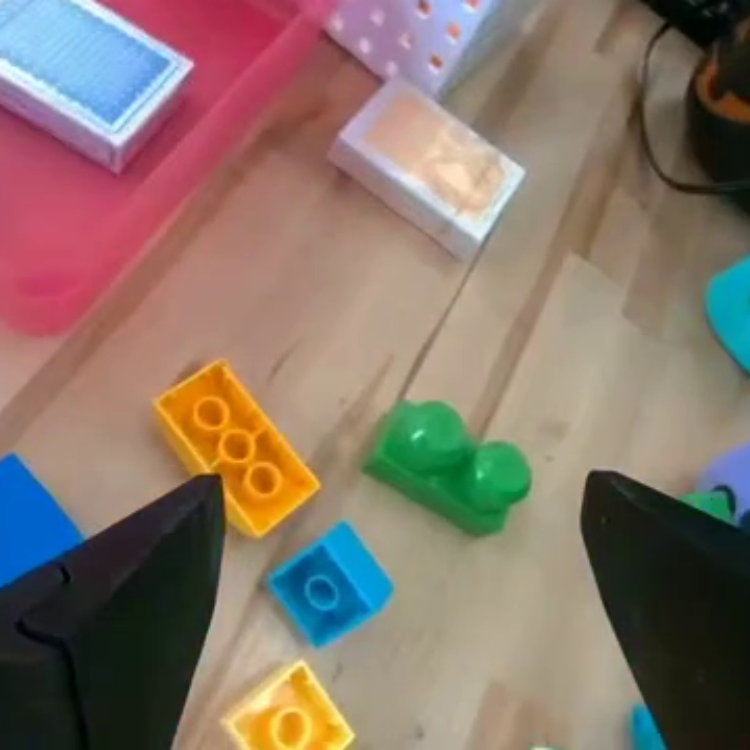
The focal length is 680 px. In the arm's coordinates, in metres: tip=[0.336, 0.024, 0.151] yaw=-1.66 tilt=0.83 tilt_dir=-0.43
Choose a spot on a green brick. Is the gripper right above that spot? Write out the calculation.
Green brick: at (446, 459)
Spot straight below the gripper: (227, 603)
Error right in the image: about 0.077 m
Error up in the image: about 0.054 m
Image right, in the arm's axes = (cos(yaw), sin(yaw)) = (cos(-1.66), sin(-1.66)) = (-0.089, -0.996)
Image up, in the arm's axes = (-sin(yaw), cos(yaw)) = (0.996, -0.089)
Move = error right * image right + error up * image up = 0.077 * (-0.089, -0.996) + 0.054 * (0.996, -0.089) = (0.047, -0.081) m
Target = tip + move = (0.336, 0.024) + (0.047, -0.081) = (0.383, -0.057) m
Length of the move = sqrt(0.047^2 + (-0.081)^2) = 0.094 m
Lined up (within 0.02 m)? 0.094 >= 0.02, so no
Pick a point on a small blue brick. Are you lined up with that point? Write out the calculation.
Small blue brick: at (326, 580)
Spot straight below the gripper: (227, 603)
Error right in the image: about 0.031 m
Error up in the image: about 0.007 m
Image right, in the arm's axes = (cos(yaw), sin(yaw)) = (cos(-1.66), sin(-1.66)) = (-0.089, -0.996)
Image up, in the arm's axes = (-sin(yaw), cos(yaw)) = (0.996, -0.089)
Move = error right * image right + error up * image up = 0.031 * (-0.089, -0.996) + 0.007 * (0.996, -0.089) = (0.004, -0.031) m
Target = tip + move = (0.336, 0.024) + (0.004, -0.031) = (0.340, -0.007) m
Length of the move = sqrt(0.004^2 + (-0.031)^2) = 0.031 m
Lined up (within 0.02 m)? 0.031 >= 0.02, so no
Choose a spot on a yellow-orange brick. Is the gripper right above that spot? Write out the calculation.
Yellow-orange brick: at (232, 442)
Spot straight below the gripper: (227, 603)
Error right in the image: about -0.005 m
Error up in the image: about 0.057 m
Image right, in the arm's axes = (cos(yaw), sin(yaw)) = (cos(-1.66), sin(-1.66)) = (-0.089, -0.996)
Image up, in the arm's axes = (-sin(yaw), cos(yaw)) = (0.996, -0.089)
Move = error right * image right + error up * image up = -0.005 * (-0.089, -0.996) + 0.057 * (0.996, -0.089) = (0.057, 0.000) m
Target = tip + move = (0.336, 0.024) + (0.057, 0.000) = (0.393, 0.024) m
Length of the move = sqrt(0.057^2 + 0.000^2) = 0.057 m
Lined up (within 0.02 m)? 0.057 >= 0.02, so no
